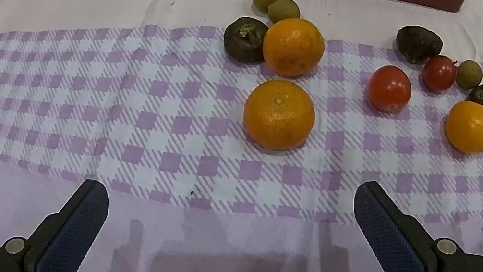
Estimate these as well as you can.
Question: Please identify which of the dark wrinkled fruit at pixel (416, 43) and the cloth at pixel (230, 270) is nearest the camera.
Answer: the cloth

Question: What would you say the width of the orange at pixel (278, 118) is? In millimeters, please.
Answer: 43 mm

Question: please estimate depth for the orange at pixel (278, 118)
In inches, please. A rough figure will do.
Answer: 7 in

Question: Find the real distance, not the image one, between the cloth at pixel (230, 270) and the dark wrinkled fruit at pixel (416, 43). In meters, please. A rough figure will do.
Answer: 0.21 m

